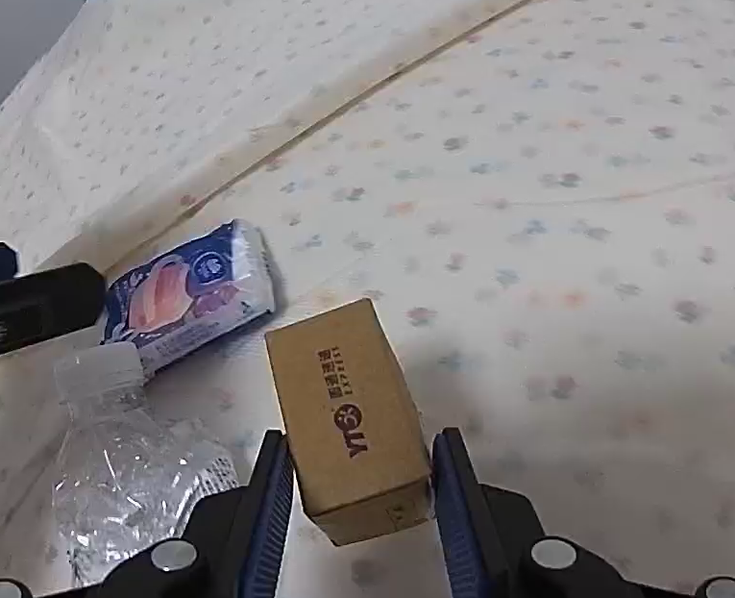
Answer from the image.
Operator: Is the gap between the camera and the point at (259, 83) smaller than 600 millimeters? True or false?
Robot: true
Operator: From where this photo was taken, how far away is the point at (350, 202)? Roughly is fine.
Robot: 248 millimeters
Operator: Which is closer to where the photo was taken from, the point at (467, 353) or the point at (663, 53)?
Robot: the point at (467, 353)
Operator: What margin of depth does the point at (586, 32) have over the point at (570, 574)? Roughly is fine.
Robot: 198 millimeters
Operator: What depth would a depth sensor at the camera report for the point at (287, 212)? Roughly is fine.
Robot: 258 millimeters
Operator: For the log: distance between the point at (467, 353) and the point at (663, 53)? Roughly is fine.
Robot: 182 millimeters
